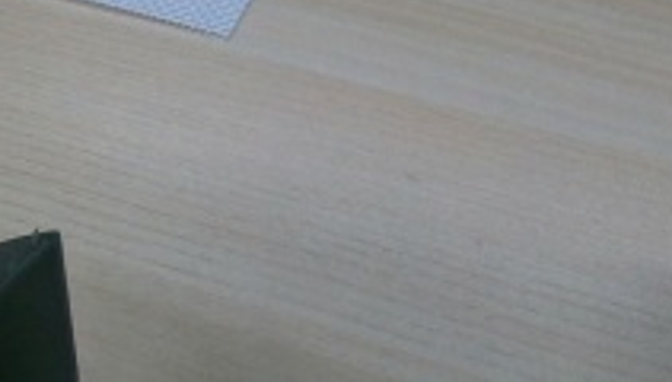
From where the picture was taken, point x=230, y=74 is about 6 inches away.
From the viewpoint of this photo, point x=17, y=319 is 3 inches away.
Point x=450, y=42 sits 6 inches from the camera.
